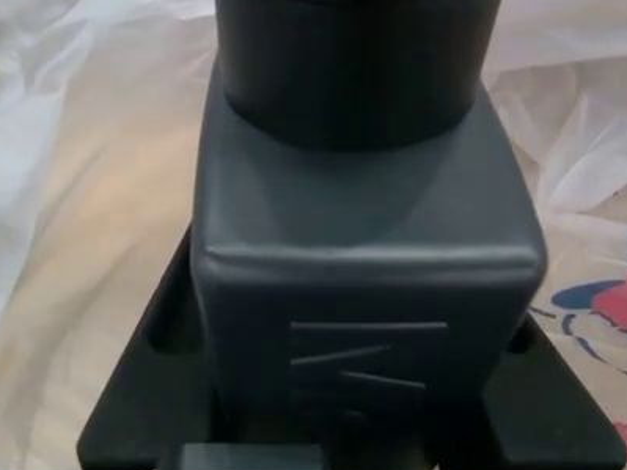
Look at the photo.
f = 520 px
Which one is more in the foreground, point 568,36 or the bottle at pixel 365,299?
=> The bottle at pixel 365,299, it seems.
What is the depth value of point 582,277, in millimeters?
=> Looks like 172 millimeters.
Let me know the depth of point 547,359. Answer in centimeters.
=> It's roughly 8.3 centimeters from the lens.
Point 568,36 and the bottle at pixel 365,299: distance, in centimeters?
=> I'd say 15.4 centimeters.
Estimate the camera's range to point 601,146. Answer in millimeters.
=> Looks like 186 millimeters.
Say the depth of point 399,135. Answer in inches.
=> That's 2.5 inches.
